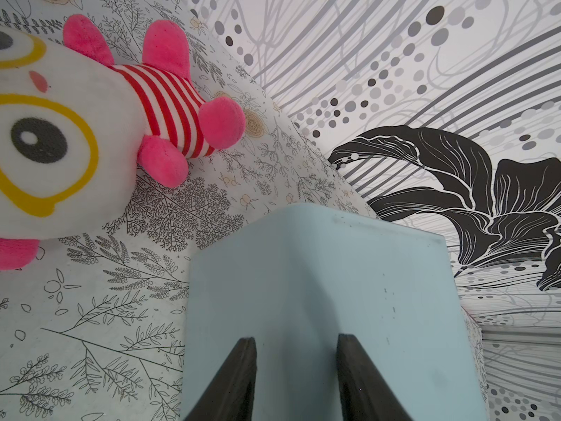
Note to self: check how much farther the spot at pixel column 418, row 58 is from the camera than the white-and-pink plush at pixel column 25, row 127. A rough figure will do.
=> approx. 6 inches
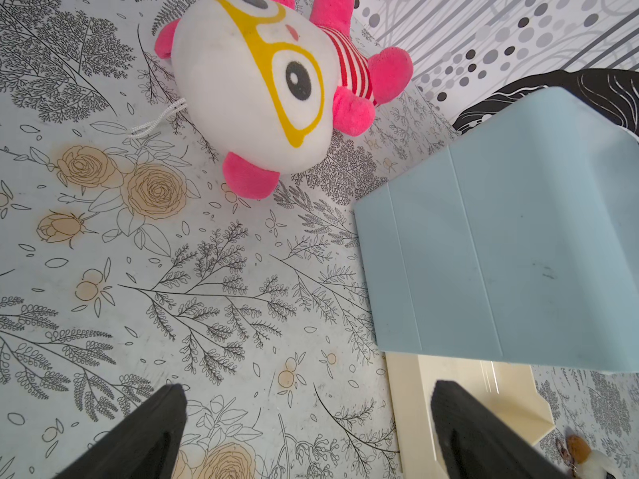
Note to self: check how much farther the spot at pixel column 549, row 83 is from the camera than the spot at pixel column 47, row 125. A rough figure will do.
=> approx. 8 inches
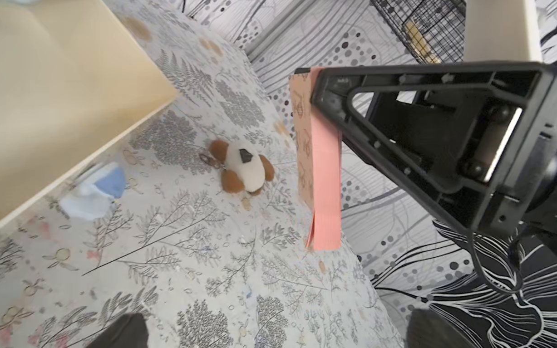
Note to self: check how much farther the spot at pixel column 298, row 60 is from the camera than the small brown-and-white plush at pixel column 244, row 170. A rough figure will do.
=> approx. 14 inches
